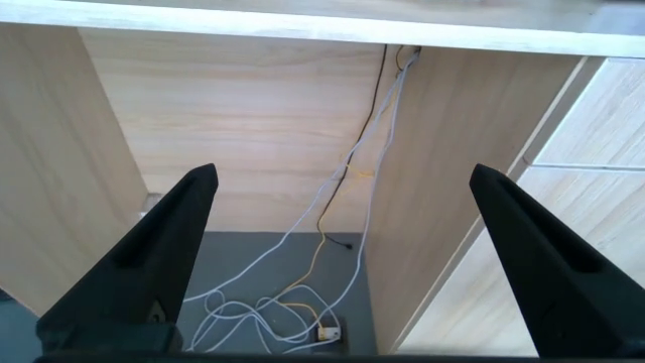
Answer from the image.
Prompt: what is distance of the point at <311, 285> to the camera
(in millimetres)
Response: 1085 mm

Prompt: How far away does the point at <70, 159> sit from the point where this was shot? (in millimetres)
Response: 689 mm

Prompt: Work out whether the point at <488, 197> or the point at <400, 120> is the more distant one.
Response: the point at <400, 120>

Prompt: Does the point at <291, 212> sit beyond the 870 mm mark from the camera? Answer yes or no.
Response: yes

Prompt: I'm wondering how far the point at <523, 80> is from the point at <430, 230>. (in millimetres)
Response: 324 mm

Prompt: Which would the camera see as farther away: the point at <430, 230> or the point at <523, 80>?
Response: the point at <430, 230>

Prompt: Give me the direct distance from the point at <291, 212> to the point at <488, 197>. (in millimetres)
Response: 1026 mm

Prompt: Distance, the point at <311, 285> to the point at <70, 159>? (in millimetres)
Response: 737 mm

